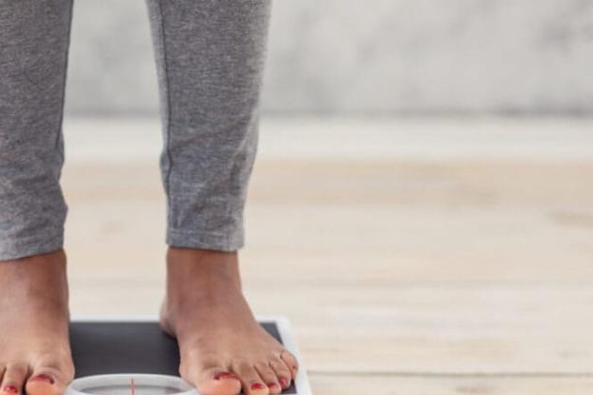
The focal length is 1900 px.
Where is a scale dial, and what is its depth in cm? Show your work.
Position in the image: (131, 385)
Endpoints: (71, 385), (192, 386)
Span in the image = sqrt((192 - 71)**2 + (386 - 385)**2) = 121 px
Real span ~ 9.3 cm
Distance = focal length * real span / span in the image = 1900 * 9.3 / 121 = 146.0 cm
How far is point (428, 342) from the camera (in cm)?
173.4
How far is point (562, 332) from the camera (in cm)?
175.7
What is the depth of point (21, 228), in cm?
152.5
